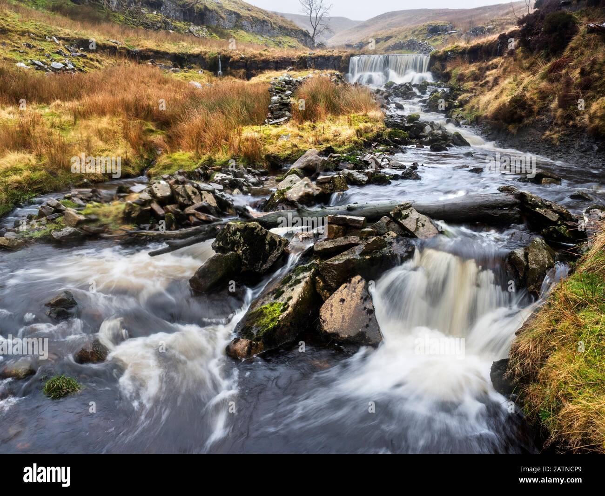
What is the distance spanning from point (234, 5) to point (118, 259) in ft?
208

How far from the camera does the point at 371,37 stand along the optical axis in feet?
228

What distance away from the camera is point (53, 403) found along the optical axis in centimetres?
359

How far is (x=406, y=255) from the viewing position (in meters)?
5.45

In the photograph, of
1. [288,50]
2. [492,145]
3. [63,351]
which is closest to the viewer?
[63,351]

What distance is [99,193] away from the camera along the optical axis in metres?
8.47

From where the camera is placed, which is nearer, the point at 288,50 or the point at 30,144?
the point at 30,144

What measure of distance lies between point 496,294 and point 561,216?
2.12m

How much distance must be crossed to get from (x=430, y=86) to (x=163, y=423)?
2782 centimetres

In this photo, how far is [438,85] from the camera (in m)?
25.0

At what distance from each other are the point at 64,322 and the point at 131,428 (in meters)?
2.12

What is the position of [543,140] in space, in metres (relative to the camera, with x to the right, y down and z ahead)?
(8.75, -3.89, 12.04)

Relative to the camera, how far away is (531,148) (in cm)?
1228

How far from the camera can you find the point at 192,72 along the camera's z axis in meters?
26.5

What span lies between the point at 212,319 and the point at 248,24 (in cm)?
5701

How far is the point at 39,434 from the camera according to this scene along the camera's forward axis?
128 inches

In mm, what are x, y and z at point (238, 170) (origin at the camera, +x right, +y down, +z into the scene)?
(-1936, -2337, 10023)

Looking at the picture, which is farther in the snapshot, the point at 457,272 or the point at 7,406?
the point at 457,272

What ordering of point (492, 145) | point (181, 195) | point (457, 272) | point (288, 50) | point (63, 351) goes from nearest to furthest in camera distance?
point (63, 351), point (457, 272), point (181, 195), point (492, 145), point (288, 50)

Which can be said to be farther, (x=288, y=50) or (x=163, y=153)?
(x=288, y=50)

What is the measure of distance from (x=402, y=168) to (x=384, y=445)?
8.97 m

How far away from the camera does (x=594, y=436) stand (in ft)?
8.16
